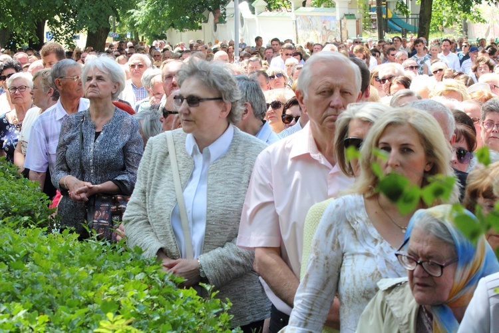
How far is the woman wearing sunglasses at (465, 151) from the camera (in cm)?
848.0
